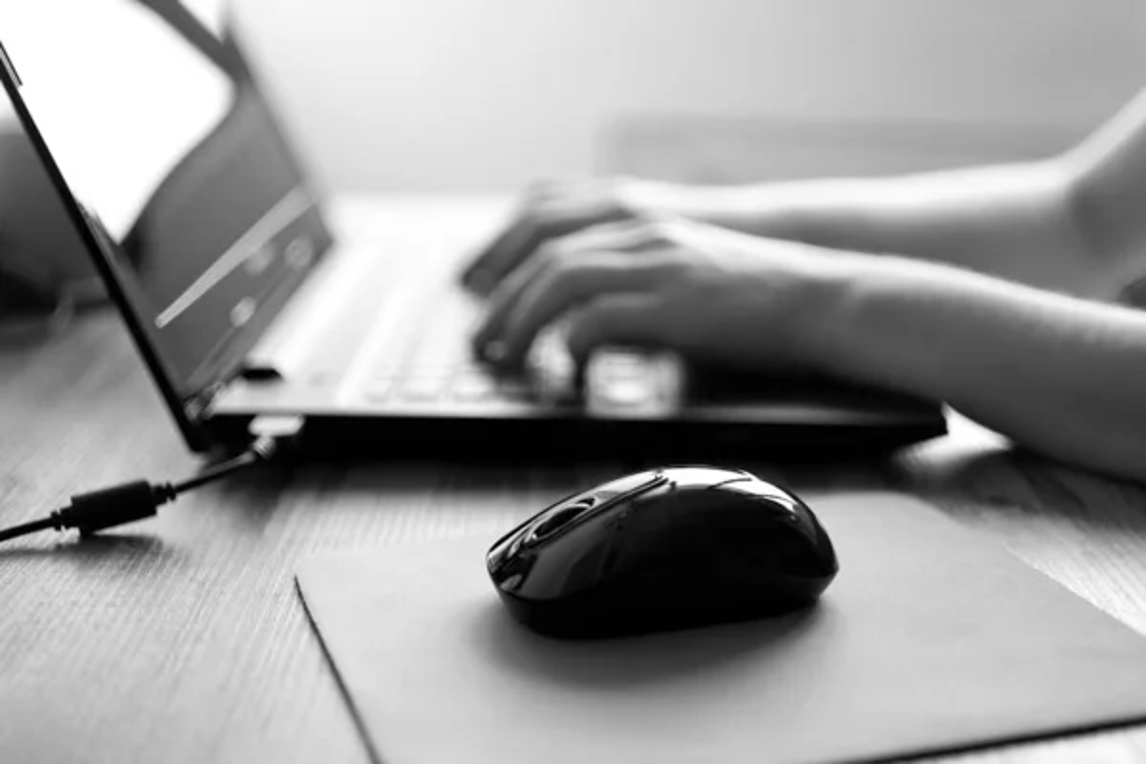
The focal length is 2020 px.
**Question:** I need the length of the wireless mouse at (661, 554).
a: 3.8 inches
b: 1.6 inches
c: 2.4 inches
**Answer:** a

